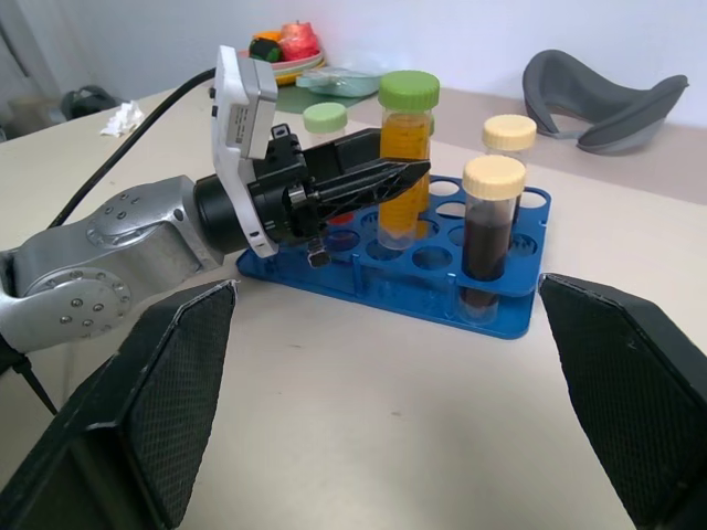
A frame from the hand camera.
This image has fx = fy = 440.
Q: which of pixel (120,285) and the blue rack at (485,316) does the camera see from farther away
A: the blue rack at (485,316)
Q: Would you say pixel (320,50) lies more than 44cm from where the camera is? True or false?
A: true
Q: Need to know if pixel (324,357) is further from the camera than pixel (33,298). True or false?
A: true
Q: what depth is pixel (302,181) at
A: 25.1cm
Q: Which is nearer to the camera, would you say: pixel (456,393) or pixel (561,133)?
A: pixel (456,393)
